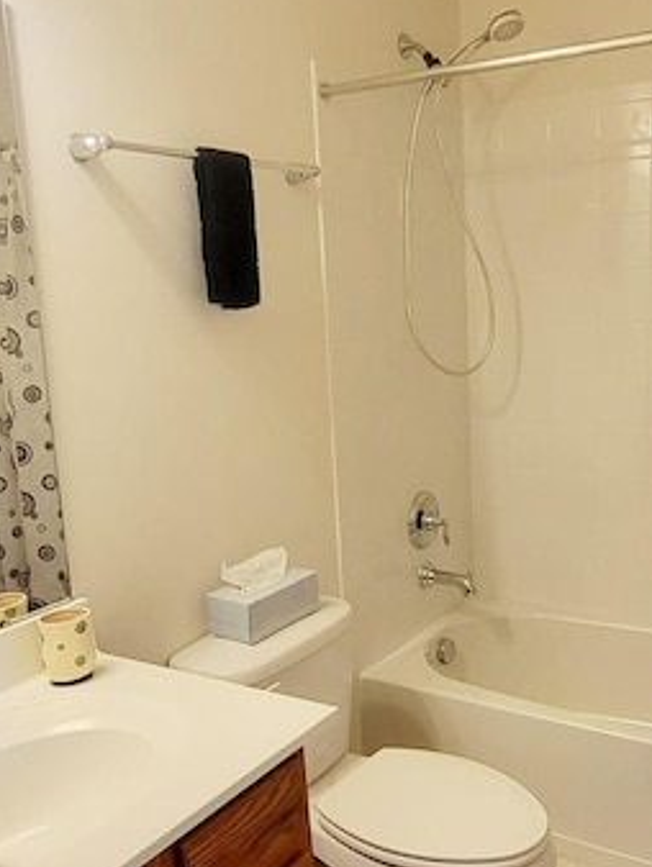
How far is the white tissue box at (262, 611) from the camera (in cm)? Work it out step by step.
Endpoints: (205, 620), (321, 595)
Actual size ≈ 24.8 cm
Size in the image = sqrt((321 - 205)^2 + (620 - 595)^2) = 119 px
Focal length ≈ 880 px
Distance = focal length * actual size / size in the image = 880 * 24.8 / 119 = 183.4 cm
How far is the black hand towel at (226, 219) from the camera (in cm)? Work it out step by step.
Endpoints: (220, 149), (236, 311)
Actual size ≈ 32.7 cm
Size in the image = sqrt((236 - 220)^2 + (311 - 149)^2) = 163 px
Distance = focal length * actual size / size in the image = 880 * 32.7 / 163 = 176.5 cm
